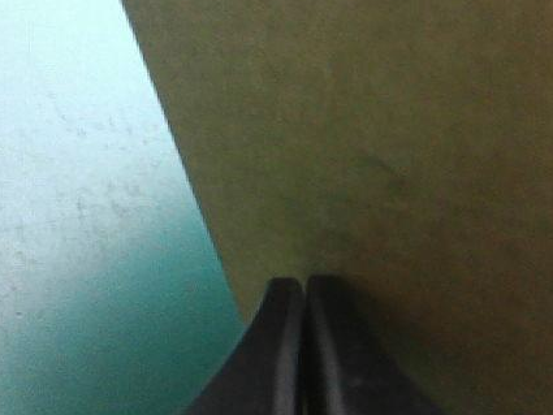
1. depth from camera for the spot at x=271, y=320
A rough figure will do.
~99 mm
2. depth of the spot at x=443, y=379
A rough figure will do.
~106 mm
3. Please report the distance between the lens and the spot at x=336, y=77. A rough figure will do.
~91 mm
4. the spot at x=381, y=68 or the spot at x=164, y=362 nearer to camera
the spot at x=381, y=68
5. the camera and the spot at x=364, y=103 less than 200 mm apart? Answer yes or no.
yes
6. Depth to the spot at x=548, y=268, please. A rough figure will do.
~77 mm
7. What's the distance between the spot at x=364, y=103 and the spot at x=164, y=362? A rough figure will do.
~301 mm
